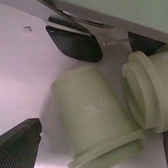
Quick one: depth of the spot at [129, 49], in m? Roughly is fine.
about 0.15 metres
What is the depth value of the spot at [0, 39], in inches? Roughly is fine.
about 6 inches
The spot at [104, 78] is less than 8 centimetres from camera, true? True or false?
false
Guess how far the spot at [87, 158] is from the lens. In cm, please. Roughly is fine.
about 12 centimetres
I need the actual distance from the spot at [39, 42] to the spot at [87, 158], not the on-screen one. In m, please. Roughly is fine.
about 0.06 metres
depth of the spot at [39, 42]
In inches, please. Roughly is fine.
about 6 inches
